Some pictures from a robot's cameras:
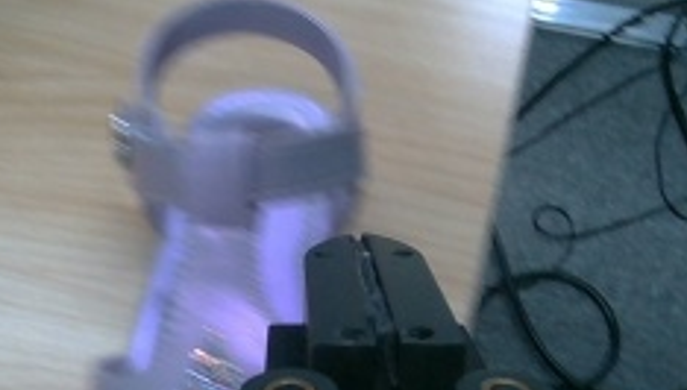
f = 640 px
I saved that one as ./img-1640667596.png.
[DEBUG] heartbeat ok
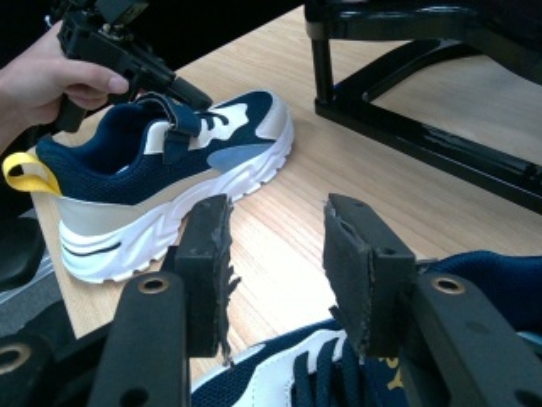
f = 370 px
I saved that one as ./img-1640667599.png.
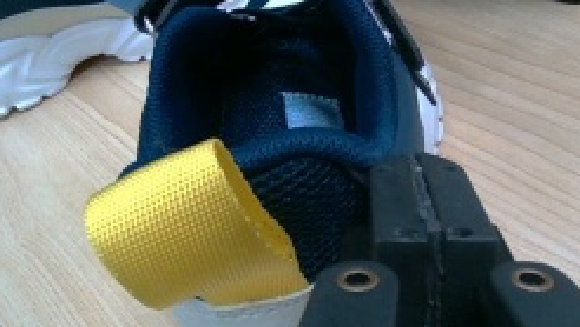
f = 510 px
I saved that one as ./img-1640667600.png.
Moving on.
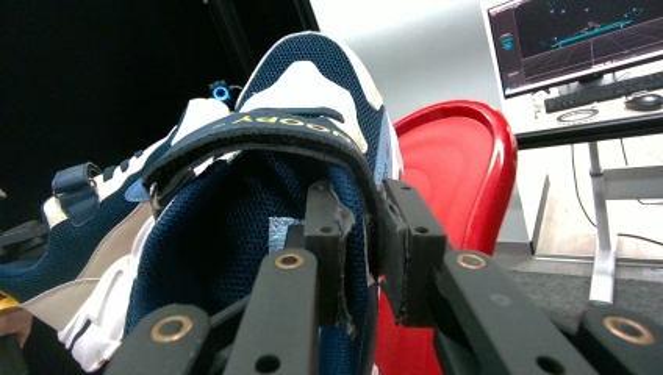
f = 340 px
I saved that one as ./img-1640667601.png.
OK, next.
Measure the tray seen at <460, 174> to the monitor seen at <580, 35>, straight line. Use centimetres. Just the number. 137.5
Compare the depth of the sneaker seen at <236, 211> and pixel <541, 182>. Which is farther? pixel <541, 182>
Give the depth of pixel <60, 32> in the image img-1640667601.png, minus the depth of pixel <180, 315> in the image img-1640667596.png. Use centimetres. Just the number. 81.4
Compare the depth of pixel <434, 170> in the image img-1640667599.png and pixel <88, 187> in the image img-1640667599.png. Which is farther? pixel <434, 170> in the image img-1640667599.png
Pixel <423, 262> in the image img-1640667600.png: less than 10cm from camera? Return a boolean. True
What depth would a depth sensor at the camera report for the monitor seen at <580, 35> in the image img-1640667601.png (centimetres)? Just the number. 121.6
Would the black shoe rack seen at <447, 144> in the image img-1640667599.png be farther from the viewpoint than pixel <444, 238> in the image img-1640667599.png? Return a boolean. True
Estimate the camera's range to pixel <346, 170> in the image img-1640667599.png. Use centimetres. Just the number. 30.8
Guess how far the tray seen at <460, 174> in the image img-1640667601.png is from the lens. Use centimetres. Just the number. 24.3
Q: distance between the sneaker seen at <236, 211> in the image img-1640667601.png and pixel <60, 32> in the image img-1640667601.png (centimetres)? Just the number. 124.3
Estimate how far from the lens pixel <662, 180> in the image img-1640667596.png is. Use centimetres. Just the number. 102.5
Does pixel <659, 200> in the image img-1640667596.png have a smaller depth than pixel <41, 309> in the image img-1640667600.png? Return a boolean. False
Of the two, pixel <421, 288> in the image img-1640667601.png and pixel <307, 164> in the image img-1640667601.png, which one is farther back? pixel <307, 164> in the image img-1640667601.png
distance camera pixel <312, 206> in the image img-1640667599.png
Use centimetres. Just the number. 28.7
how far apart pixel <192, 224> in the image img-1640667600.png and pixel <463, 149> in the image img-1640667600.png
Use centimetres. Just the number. 13.5
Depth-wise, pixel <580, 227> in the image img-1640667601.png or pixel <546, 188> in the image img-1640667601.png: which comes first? pixel <580, 227> in the image img-1640667601.png
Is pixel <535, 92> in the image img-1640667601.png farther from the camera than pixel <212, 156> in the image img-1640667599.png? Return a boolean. True
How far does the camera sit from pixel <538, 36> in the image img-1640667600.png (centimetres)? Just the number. 23.6
